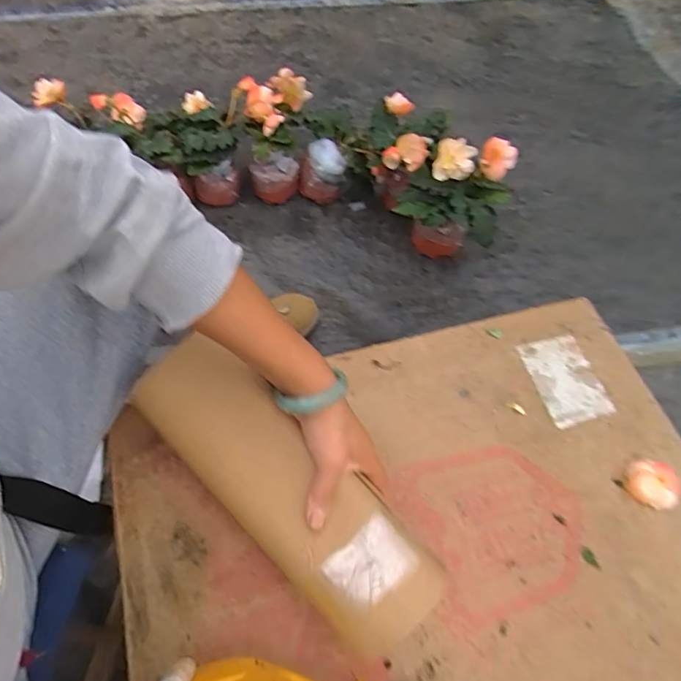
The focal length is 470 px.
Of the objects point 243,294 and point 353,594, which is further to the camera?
point 353,594

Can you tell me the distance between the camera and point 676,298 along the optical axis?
2.964 feet

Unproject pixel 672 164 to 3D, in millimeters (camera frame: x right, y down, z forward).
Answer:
(731, -389, 1113)

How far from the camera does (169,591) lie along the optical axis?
41.4cm

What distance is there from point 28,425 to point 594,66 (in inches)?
61.80

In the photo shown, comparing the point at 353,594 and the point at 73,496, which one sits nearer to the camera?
the point at 353,594

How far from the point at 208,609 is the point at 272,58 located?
4.290ft

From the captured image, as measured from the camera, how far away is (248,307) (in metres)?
0.317

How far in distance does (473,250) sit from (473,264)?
0.104ft

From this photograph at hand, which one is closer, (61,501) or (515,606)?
(61,501)

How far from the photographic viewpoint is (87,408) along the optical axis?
15.19 inches

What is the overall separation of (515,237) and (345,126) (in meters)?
0.408

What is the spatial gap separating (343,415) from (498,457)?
0.713 feet

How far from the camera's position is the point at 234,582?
0.421 meters

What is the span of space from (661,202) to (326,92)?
30.89 inches

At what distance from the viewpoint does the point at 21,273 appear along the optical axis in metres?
0.250

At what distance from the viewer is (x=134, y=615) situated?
0.404m

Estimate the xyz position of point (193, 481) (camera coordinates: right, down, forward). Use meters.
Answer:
(-0.150, 0.143, 0.459)

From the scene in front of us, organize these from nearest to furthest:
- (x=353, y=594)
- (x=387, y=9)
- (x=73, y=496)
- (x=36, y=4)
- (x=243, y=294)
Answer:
(x=243, y=294)
(x=353, y=594)
(x=73, y=496)
(x=36, y=4)
(x=387, y=9)

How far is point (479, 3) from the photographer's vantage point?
1605 mm

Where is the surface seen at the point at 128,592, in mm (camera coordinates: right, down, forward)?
(-196, 233, 413)

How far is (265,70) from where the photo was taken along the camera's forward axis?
122.9cm

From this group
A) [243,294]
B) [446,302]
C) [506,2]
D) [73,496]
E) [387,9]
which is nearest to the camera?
[243,294]
